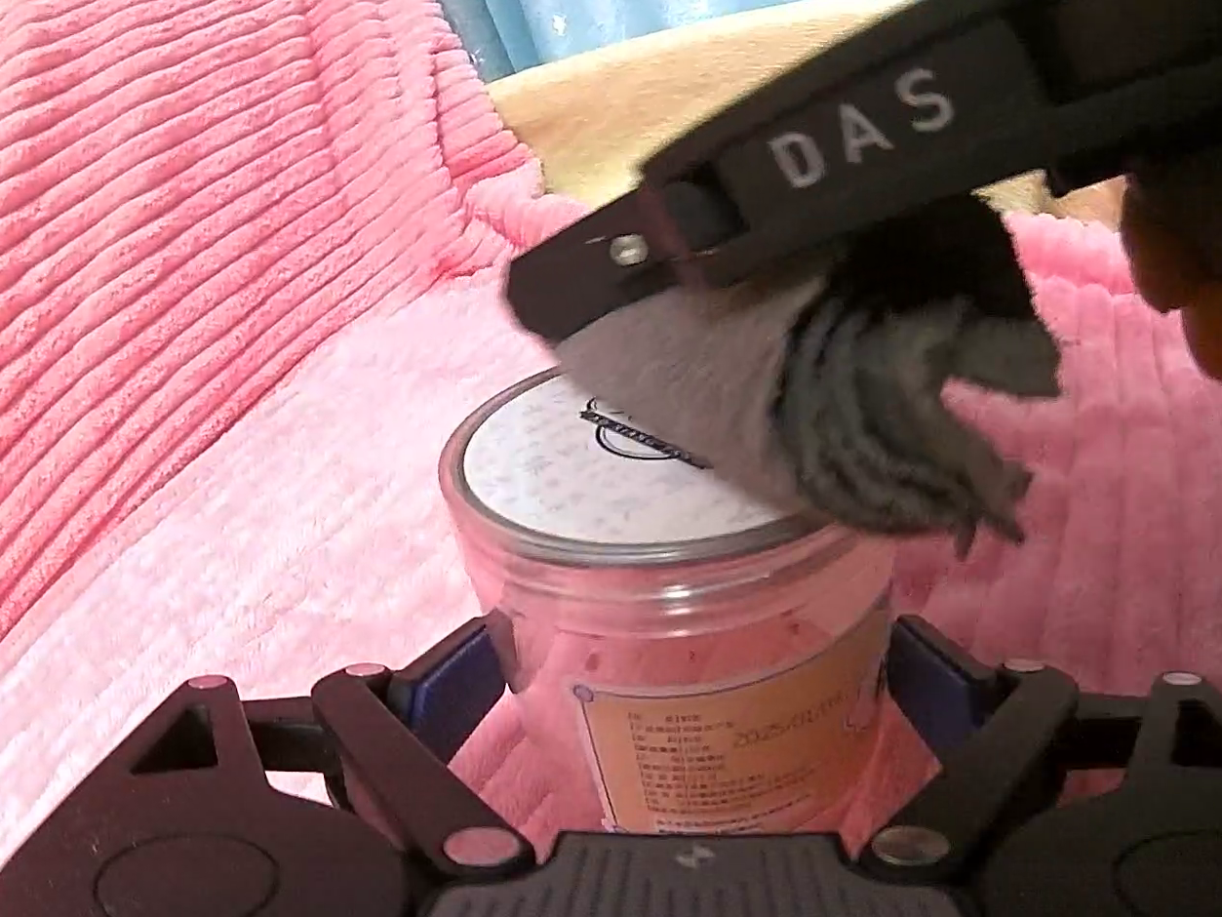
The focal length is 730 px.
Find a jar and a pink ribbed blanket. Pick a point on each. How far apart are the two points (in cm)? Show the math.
Jar: pixel (689, 638), depth: about 9.9 cm
Pink ribbed blanket: pixel (223, 193), depth: about 37.6 cm
Offset in the image plane: about 36.7 cm
Depth offset = 37.6 - 9.9 = 27.7 cm
Distance = sqrt(offset in the image plane^2 + depth offset^2) = sqrt(36.7^2 + 27.7^2) = 46.0 cm
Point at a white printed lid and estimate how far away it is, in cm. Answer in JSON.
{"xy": [549, 462], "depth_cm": 11.6}
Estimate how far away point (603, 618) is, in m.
0.10
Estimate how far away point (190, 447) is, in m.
0.37
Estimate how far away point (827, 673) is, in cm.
10.9
